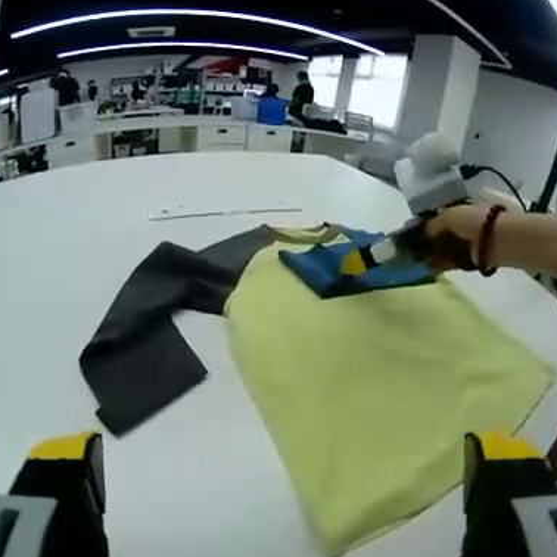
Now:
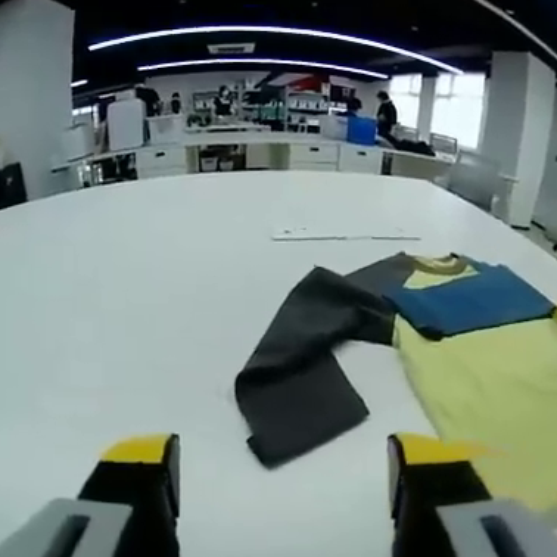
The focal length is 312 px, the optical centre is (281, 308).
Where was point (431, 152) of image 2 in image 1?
[343, 130]
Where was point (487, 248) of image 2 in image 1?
[376, 217]
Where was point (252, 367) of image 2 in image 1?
[95, 342]
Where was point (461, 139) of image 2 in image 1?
[377, 117]
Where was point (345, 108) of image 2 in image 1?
[262, 89]
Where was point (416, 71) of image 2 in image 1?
[337, 52]
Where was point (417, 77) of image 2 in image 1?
[338, 58]
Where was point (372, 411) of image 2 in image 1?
[203, 377]
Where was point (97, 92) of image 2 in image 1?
[16, 81]
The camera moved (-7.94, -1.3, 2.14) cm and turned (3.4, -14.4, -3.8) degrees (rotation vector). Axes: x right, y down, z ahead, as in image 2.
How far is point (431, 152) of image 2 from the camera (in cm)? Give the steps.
Match in image 1: (343, 130)
Lens distortion: too large to triangulate
Depth ≈ 235.2 cm
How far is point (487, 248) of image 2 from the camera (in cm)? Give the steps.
Match in image 1: (376, 217)
Lens distortion: too large to triangulate
Depth ≈ 55.4 cm
